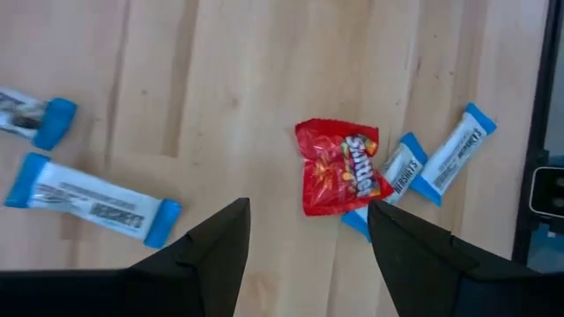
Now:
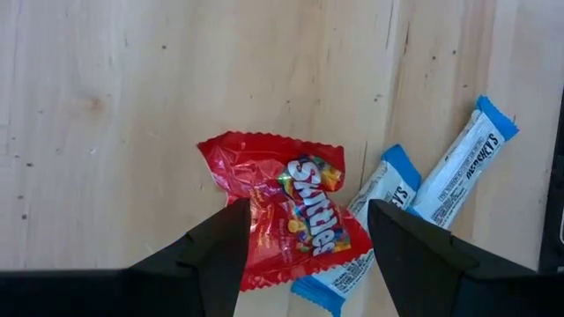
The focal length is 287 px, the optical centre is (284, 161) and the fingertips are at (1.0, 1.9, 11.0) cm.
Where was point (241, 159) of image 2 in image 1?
[319, 135]
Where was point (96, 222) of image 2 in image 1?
[232, 169]
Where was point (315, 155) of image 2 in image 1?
[361, 133]
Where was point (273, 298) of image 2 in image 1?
[330, 224]
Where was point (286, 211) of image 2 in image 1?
[342, 167]
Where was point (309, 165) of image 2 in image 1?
[358, 138]
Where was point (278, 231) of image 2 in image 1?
[336, 179]
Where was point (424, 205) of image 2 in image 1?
[428, 174]
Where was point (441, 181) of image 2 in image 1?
[440, 159]
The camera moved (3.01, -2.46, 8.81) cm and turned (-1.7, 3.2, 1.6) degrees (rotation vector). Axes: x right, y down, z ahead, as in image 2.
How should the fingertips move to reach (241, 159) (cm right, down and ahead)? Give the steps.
In image 1: (319, 135)
Lens distortion: small
Without the rotation = (319, 135) rotated by (1.7, -3.2, -1.6) degrees = (302, 126)
Disparity in x = 302 - 241 = 61 px
Pixels from centre = 302 - 284 = 18 px
Depth = (focal length * move right - pixels from centre * move ahead) / disparity = (287 * 3.01 - 18 * 8.81) / 61 = (863.87 - 158.58) / 61 = 705.29 / 61 = 11.6 cm
Right of the camera = (x - centre x) * depth / focal length = (241 - 284) * 11.6 / 287 = -1.7 cm
Down from the camera = (y - centre y) * depth / focal length = (159 - 161) * 11.6 / 287 = -0.1 cm
From the fingertips = (right, down, depth) - fingertips = (-1.7, -0.1, 11.6) - (1.0, 1.9, 11.0) = (-2.7, -2.0, 0.6) cm
Is that point where the fingertips would close? maybe
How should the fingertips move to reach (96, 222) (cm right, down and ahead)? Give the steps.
In image 1: (232, 169)
Lens distortion: small
Without the rotation = (232, 169) rotated by (1.7, -3.2, -1.6) degrees = (215, 162)
Disparity in x = 215 - 96 = 119 px
Pixels from centre = 215 - 284 = -69 px
Depth = (focal length * move right - pixels from centre * move ahead) / disparity = (287 * 3.01 - (-69) * 8.81) / 119 = (863.87 - (-607.89)) / 119 = 1471.76 / 119 = 12.4 cm
Right of the camera = (x - centre x) * depth / focal length = (96 - 284) * 12.4 / 287 = -8.1 cm
Down from the camera = (y - centre y) * depth / focal length = (222 - 161) * 12.4 / 287 = 2.6 cm
From the fingertips = (right, down, depth) - fingertips = (-8.1, 2.6, 12.4) - (1.0, 1.9, 11.0) = (-9.1, 0.7, 1.4) cm
Is that point where the fingertips would close? no
